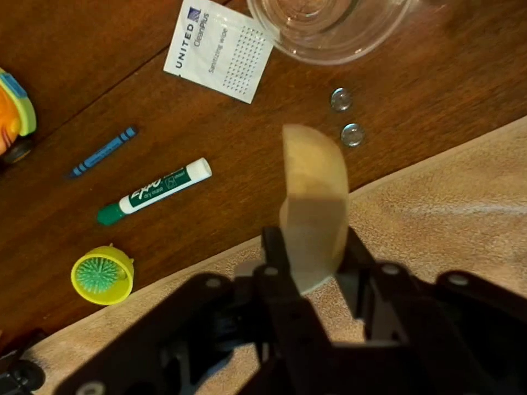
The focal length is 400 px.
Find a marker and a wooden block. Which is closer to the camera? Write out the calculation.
Marker: at (154, 191), depth ≈ 37.5 cm
Wooden block: at (315, 206), depth ≈ 15.3 cm
Compare the depths: 15.3 < 37.5
Closer: wooden block
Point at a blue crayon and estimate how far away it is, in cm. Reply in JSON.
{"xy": [103, 152], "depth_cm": 37.0}
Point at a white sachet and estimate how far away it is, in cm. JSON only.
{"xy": [212, 55], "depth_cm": 33.9}
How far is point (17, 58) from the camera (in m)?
0.347
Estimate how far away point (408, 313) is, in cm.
9.8
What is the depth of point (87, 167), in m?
0.378
